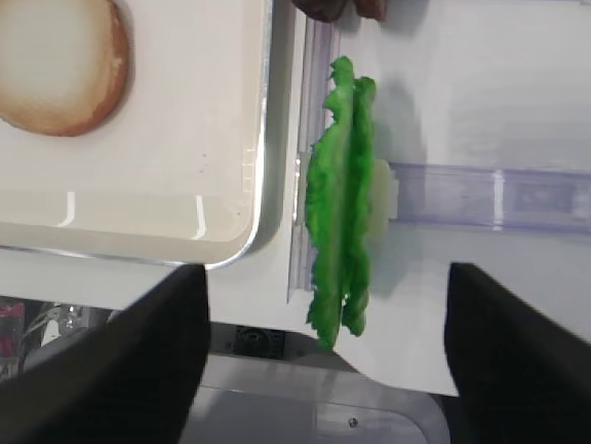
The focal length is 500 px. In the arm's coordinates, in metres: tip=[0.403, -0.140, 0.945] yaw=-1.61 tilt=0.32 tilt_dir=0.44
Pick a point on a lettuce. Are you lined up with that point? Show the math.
Lettuce: pixel (345, 210)
Going straight down, the gripper lands at: (350, 247)
Gap right in the picture ≈ -0.003 m
Gap up in the picture ≈ 0.013 m
Picture right, in the arm's axes = (cos(yaw), sin(yaw)) = (cos(-1.61), sin(-1.61)) = (-0.039, -0.999)
Picture up, in the arm's axes = (-sin(yaw), cos(yaw)) = (0.999, -0.039)
Move = gap right · picture right + gap up · picture up = -0.003 · (-0.039, -0.999) + 0.013 · (0.999, -0.039) = (0.013, 0.002) m
Target = tip + move = (0.403, -0.140) + (0.013, 0.002) = (0.416, -0.138) m
Length of the move = √(0.013² + 0.002²) = 0.013 m
Lined up (within 0.02 m)? 0.013 < 0.02, so yes
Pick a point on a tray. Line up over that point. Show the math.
Tray: pixel (218, 241)
Going straight down, the gripper lands at: (350, 247)
Gap right in the picture ≈ -0.090 m
Gap up in the picture ≈ -0.021 m
Picture right, in the arm's axes = (cos(yaw), sin(yaw)) = (cos(-1.61), sin(-1.61)) = (-0.039, -0.999)
Picture up, in the arm's axes = (-sin(yaw), cos(yaw)) = (0.999, -0.039)
Move = gap right · picture right + gap up · picture up = -0.090 · (-0.039, -0.999) + (-0.021) · (0.999, -0.039) = (-0.017, 0.091) m
Target = tip + move = (0.403, -0.140) + (-0.017, 0.091) = (0.386, -0.049) m
Length of the move = √((-0.017)² + 0.091²) = 0.093 m
Lined up before the move (within 0.02 m)? 0.093 ≥ 0.02, so no
